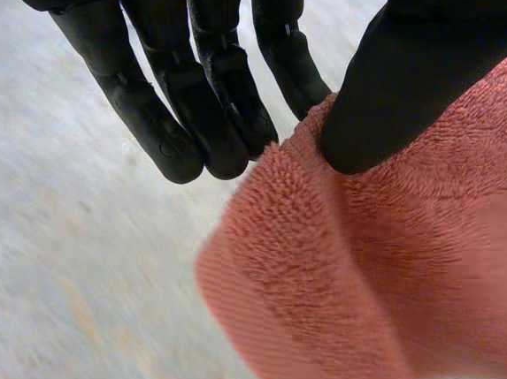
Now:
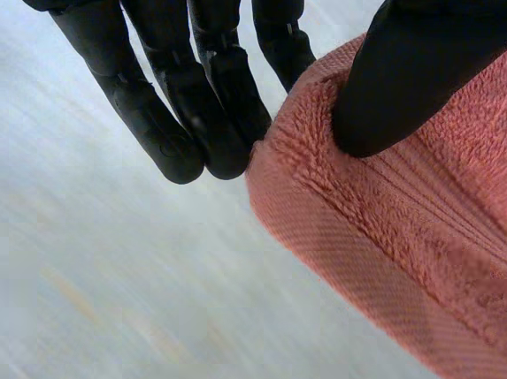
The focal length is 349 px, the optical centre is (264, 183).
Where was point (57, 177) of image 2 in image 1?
[98, 189]
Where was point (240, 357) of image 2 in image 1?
out of view
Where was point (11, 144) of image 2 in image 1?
[64, 151]
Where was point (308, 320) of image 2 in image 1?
out of view
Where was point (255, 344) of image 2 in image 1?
out of view
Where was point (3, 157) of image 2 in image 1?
[53, 162]
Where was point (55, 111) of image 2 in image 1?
[112, 127]
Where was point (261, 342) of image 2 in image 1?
out of view
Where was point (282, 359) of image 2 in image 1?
out of view
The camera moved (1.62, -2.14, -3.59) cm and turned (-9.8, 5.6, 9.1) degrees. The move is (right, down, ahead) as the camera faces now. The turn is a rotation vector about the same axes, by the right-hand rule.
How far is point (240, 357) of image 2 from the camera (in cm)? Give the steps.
Match in image 1: out of view, so can't triangulate
Estimated depth ≈ 47.3 cm
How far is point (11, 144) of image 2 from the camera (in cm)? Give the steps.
Match in image 1: (64, 151)
Lens distortion: small
With the camera's turn undone = (64, 151) rotated by (9.8, -5.6, -9.1) degrees = (2, 124)
Disparity in y = 124 - 144 = -20 px
Pixels from centre = 124 - 183 = -59 px
Depth = (focal length * move down - pixels from centre * move ahead) / disparity = (349 * (-2.14) - (-59) * (-3.59)) / (-20) = (-746.86 - 211.81) / (-20) = -958.67 / (-20) = 47.9 cm
